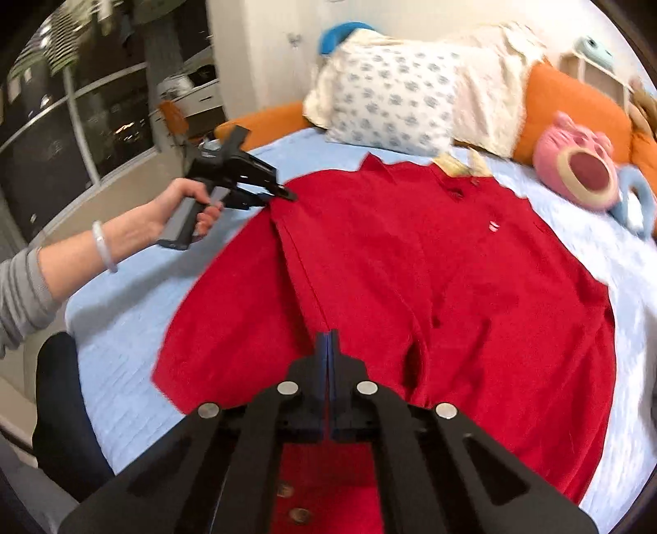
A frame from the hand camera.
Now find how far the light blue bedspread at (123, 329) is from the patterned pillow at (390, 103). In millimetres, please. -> They're about 801 mm apart.
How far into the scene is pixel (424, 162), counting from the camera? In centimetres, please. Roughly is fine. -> Roughly 59 cm.
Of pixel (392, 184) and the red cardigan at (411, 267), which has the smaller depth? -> The red cardigan at (411, 267) is in front.
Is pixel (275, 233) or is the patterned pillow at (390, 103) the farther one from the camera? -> That would be the patterned pillow at (390, 103).
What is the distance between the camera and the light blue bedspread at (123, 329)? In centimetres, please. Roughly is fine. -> 28 cm from the camera.
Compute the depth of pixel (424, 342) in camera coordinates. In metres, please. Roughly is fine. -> Maybe 0.22 m.
